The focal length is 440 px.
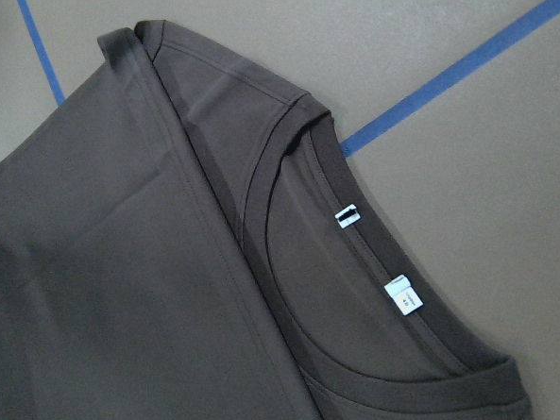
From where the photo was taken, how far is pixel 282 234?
27.7 centimetres

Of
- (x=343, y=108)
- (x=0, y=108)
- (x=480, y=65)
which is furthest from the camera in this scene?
(x=0, y=108)

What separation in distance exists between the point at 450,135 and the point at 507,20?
6.6 centimetres

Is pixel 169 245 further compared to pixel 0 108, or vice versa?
pixel 0 108

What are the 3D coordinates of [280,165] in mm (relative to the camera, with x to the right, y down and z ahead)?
(1, -29, 281)

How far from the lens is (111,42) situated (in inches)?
13.81

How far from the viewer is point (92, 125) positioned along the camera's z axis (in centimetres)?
35.7

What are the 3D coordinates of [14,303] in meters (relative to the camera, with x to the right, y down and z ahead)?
(-0.233, 0.082, 0.384)

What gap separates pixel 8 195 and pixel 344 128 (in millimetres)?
318

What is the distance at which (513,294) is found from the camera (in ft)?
0.73

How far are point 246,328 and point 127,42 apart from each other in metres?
0.24

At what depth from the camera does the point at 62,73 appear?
0.38 m

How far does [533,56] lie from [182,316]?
265mm

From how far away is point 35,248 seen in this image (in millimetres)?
377

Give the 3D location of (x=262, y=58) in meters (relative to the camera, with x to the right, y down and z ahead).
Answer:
(-0.012, -0.101, 0.293)

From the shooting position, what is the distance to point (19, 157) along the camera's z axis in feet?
1.30

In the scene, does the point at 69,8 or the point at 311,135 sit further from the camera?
the point at 69,8

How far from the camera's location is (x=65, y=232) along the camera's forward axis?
0.36 m

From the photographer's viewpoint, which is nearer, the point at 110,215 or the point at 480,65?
the point at 480,65

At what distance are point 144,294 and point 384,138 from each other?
0.20 meters

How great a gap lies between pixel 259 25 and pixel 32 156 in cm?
23.8

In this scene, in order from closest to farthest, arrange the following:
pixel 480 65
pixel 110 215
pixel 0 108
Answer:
pixel 480 65
pixel 110 215
pixel 0 108

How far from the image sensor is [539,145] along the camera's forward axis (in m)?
0.22
